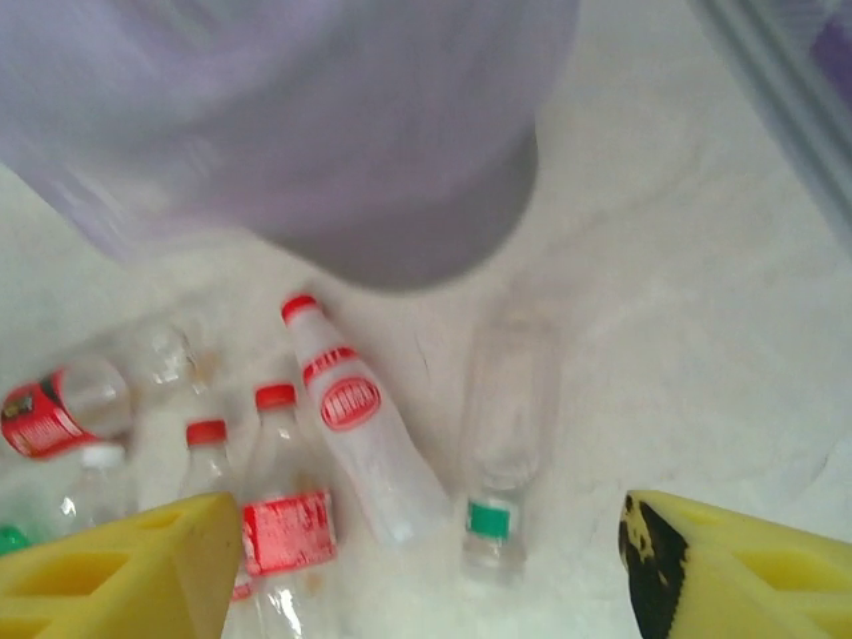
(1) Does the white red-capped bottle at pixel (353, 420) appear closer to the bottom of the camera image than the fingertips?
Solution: No.
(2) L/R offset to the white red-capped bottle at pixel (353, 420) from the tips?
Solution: The off-center distance of the white red-capped bottle at pixel (353, 420) from the gripper centerline is 47 millimeters to the left.
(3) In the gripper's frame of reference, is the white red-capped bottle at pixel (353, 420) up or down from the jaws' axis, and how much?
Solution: The up/down move of the end effector in its own frame that lines it up with the white red-capped bottle at pixel (353, 420) is 142 millimeters down.
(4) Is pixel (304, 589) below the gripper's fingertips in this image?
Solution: Yes.
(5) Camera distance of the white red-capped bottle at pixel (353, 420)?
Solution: The distance from the camera to the white red-capped bottle at pixel (353, 420) is 351 millimeters.
